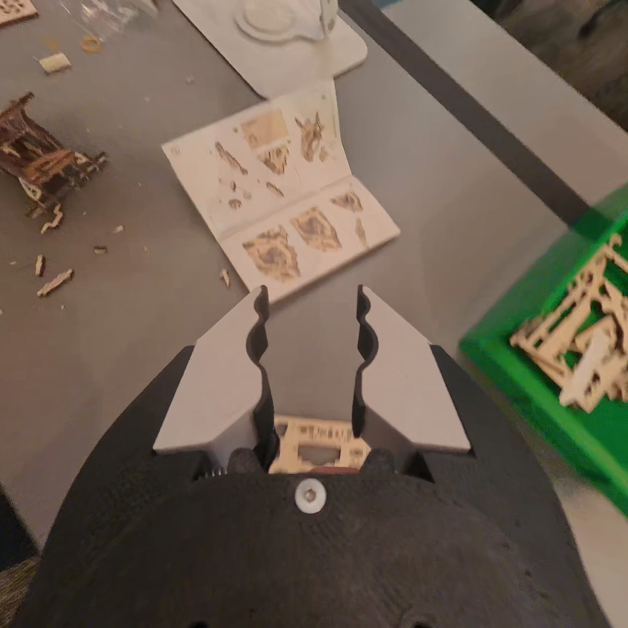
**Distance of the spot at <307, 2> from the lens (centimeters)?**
34.8 centimeters.

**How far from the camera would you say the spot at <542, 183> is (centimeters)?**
31.8 centimeters.

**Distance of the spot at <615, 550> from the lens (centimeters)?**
22.5 centimeters.

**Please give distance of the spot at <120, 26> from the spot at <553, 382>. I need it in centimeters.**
62.0 centimeters.

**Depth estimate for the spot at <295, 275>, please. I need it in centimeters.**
23.8 centimeters.

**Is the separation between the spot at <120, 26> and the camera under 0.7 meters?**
Yes.

